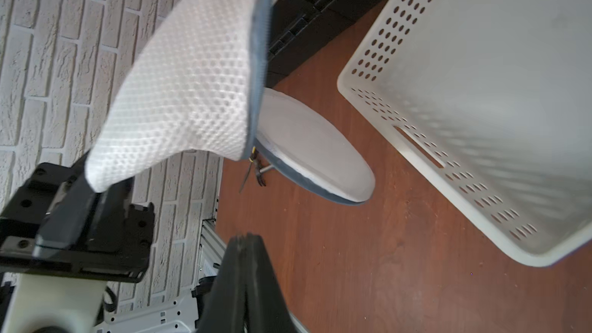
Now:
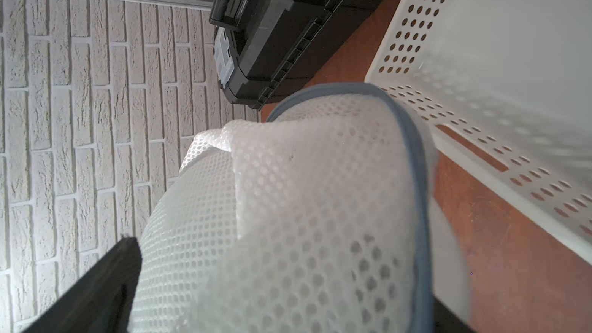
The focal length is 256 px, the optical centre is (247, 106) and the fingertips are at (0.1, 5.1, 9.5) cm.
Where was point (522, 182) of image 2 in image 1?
[453, 178]
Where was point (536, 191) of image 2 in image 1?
[462, 186]
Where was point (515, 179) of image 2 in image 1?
[448, 175]
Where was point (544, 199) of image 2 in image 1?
[467, 192]
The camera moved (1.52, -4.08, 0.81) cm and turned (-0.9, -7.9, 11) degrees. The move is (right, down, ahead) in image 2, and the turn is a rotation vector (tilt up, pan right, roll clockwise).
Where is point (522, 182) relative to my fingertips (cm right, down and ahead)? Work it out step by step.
Same point in image 1: (453, 178)
Lens distortion: small
With the camera's turn undone = (453, 178) rotated by (0.9, 7.9, -11) degrees = (530, 134)
Disparity in y = 134 - 182 = -48 px
Pixels from centre = 134 - 106 = 28 px
Depth = (focal length * move down - pixels from centre * move ahead) / disparity = (256 * (-4.08) - 28 * 0.81) / (-48) = (-1044.48 - 22.68) / (-48) = -1067.16 / (-48) = 22.2 cm
Right of the camera ~ 24.0 cm
Down from the camera ~ 6.1 cm
Offset = (right, down, depth) - fingertips = (24.0, 6.1, 22.2) - (0.1, 5.1, 9.5) = (23.9, 1.0, 12.7) cm
Between the fingers? no
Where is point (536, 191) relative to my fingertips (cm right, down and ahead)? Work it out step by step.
Same point in image 1: (462, 186)
Lens distortion: small
With the camera's turn undone = (462, 186) rotated by (0.9, 7.9, -11) degrees = (543, 141)
Disparity in y = 141 - 191 = -50 px
Pixels from centre = 141 - 106 = 35 px
Depth = (focal length * move down - pixels from centre * move ahead) / disparity = (256 * (-4.08) - 35 * 0.81) / (-50) = (-1044.48 - 28.35) / (-50) = -1072.83 / (-50) = 21.5 cm
Right of the camera ~ 24.3 cm
Down from the camera ~ 6.6 cm
Offset = (right, down, depth) - fingertips = (24.3, 6.6, 21.5) - (0.1, 5.1, 9.5) = (24.2, 1.5, 12.0) cm
Between the fingers? no
